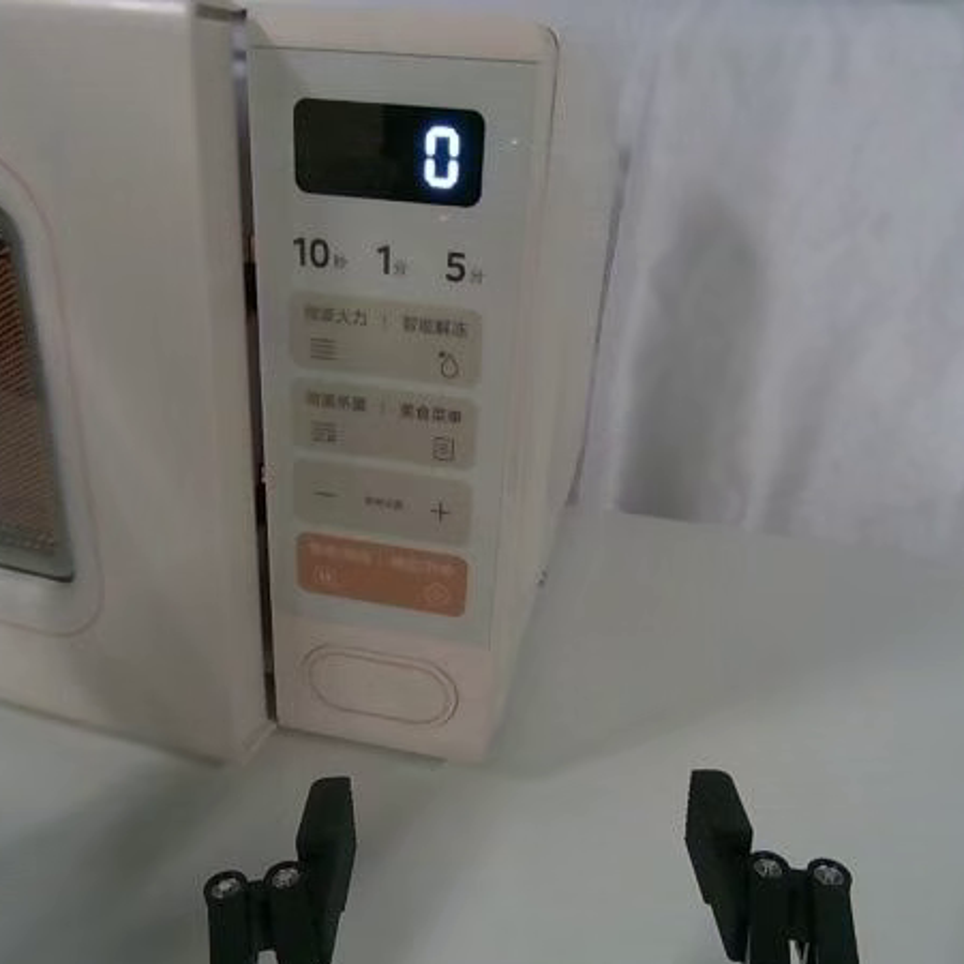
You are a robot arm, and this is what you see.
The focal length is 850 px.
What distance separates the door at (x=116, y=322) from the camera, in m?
approximately 0.260 m

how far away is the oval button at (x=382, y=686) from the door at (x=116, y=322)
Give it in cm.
approximately 15.1 cm

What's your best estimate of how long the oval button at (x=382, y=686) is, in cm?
approximately 5.8 cm

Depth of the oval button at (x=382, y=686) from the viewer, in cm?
approximately 30.5 cm

